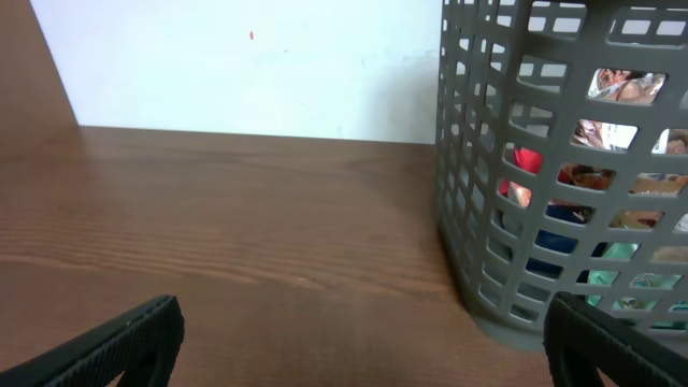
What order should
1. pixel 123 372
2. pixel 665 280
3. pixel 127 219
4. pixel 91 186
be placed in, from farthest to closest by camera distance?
pixel 91 186 → pixel 127 219 → pixel 665 280 → pixel 123 372

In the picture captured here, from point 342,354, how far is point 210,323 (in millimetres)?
113

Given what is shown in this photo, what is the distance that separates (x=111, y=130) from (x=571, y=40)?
722 mm

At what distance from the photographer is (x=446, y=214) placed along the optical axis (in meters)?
0.346

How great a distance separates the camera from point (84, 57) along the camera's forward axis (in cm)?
58.4

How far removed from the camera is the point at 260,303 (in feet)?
1.009

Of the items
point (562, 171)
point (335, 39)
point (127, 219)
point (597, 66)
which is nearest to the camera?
point (597, 66)

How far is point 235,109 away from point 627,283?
0.579m

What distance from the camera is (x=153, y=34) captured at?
1.821 ft

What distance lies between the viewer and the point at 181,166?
52.4 cm

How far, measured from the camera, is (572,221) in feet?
0.634

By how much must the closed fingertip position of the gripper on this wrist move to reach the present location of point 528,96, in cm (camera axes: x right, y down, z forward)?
(8.9, -8.1, 7.3)

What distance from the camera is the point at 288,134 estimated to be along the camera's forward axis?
629 mm

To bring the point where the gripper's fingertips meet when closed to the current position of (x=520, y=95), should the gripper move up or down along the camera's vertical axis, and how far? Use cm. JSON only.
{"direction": "up", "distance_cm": 8.3}

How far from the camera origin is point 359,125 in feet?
1.990

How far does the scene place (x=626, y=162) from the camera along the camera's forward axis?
16.0 cm

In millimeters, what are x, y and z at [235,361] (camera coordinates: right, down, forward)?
(-84, 126, 261)

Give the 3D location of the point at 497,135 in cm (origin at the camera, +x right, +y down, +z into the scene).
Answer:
(8.6, -3.3, 20.0)

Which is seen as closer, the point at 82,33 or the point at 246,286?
the point at 246,286

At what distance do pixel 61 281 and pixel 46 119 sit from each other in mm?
409

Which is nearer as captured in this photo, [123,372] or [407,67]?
[123,372]

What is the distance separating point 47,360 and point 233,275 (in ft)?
0.935

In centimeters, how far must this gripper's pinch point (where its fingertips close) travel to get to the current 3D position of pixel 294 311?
22.2

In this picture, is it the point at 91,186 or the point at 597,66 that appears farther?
the point at 91,186

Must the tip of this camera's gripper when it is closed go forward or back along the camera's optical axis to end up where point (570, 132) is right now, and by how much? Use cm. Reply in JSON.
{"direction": "forward", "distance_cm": 6.6}

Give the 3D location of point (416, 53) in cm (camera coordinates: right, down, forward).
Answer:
(10.6, -21.7, 53.6)

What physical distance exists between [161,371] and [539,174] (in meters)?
0.183
